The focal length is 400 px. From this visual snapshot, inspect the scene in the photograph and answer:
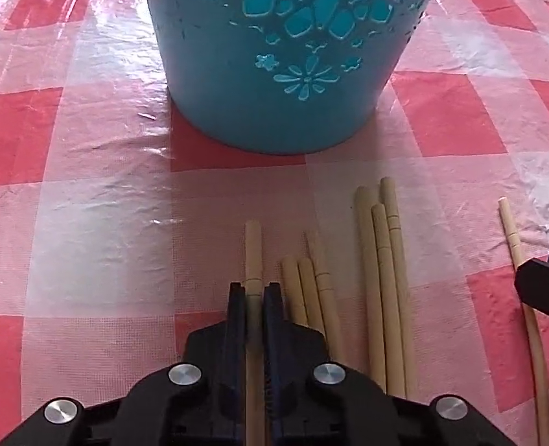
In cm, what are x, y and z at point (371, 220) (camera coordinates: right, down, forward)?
(3.8, -0.1, 15.3)

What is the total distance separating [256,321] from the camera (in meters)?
0.119

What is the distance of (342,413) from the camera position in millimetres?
71

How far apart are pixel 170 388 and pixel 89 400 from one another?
5.7cm

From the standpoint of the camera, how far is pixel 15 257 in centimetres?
12.7

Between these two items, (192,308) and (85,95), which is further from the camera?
(85,95)

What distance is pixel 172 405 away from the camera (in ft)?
0.234

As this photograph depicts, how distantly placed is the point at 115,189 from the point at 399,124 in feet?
0.426

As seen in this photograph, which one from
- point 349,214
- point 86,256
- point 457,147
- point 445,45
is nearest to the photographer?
point 86,256

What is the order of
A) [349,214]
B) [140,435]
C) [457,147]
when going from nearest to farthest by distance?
[140,435], [349,214], [457,147]

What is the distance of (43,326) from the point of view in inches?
4.65

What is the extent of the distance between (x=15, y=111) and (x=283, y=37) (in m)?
0.138

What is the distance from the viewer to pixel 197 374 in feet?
0.261

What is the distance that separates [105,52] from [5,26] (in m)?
0.084

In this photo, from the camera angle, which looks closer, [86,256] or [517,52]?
[86,256]

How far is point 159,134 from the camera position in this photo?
6.34 inches

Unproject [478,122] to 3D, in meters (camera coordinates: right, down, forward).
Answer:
(0.108, -0.050, 0.186)

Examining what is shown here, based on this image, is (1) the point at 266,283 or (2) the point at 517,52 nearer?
(1) the point at 266,283

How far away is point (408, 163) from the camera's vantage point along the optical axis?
0.168 metres

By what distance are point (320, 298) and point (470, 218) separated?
77mm

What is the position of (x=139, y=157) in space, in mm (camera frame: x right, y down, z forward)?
(-55, -26, 155)

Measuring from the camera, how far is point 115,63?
17.8 cm

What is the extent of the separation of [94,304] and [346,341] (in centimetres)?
8.6
